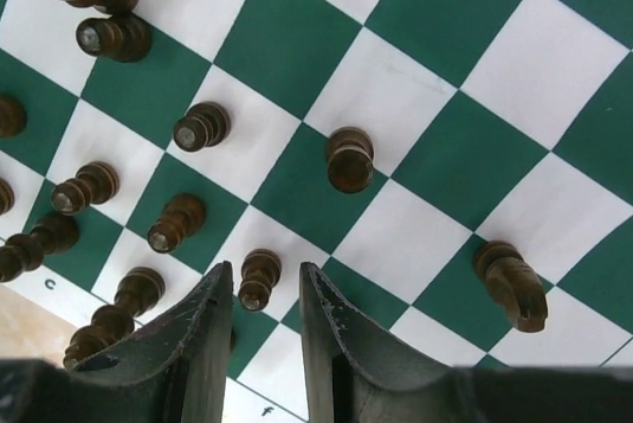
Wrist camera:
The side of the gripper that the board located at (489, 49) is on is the right.
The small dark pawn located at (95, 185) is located seven centimetres from the end effector's fingertips.
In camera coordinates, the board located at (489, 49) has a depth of fifteen centimetres.
